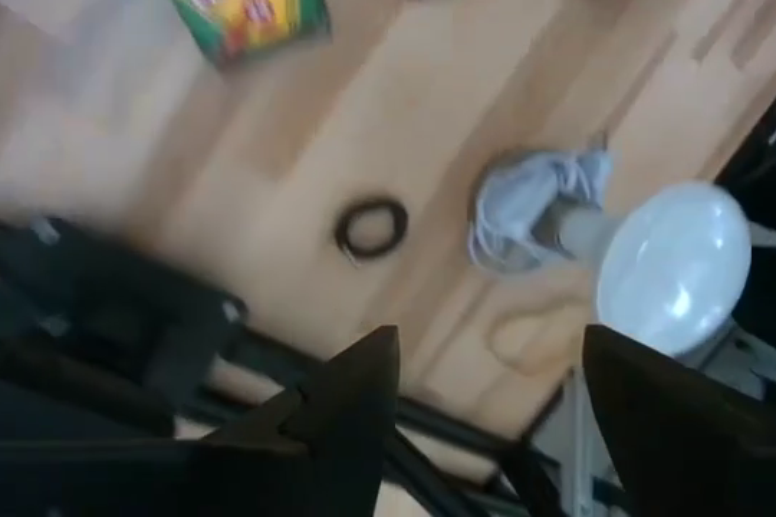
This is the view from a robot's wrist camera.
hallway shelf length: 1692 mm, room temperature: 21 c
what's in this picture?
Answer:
a blurry view past black gripper fingers of a wooden surface with a white light bulb, a bunched-up pale grey item, a small dark ring, a green and yellow box and some black equipment.
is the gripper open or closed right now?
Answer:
it's open, with a clear gap between its fingers.
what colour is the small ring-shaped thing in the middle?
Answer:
black or very dark
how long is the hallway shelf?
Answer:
the hallway shelf is 1692 mm long.
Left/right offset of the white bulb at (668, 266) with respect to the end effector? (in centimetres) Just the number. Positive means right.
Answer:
+9.3
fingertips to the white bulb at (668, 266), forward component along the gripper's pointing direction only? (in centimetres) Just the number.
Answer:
11.5
